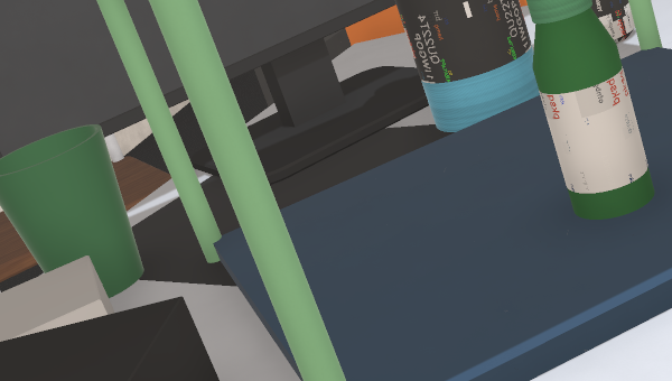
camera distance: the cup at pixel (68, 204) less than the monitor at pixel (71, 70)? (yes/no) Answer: Yes.
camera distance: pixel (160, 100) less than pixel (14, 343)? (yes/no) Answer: No.
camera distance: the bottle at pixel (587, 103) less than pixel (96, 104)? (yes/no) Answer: Yes.
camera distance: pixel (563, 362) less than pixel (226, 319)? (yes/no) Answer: Yes.
